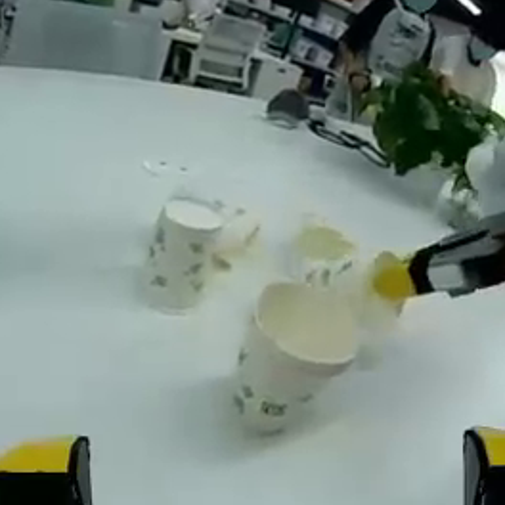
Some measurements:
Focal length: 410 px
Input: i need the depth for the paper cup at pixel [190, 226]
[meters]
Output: Maybe 0.317 m.
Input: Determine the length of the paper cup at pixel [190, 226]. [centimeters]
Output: About 9.9 cm.
